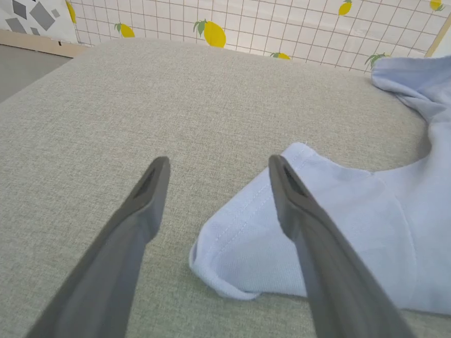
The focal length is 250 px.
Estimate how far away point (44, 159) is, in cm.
19.8
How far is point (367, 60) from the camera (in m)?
0.803
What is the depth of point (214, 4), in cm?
80.8
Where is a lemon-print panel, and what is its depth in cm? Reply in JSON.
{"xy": [292, 1], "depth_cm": 75.3}
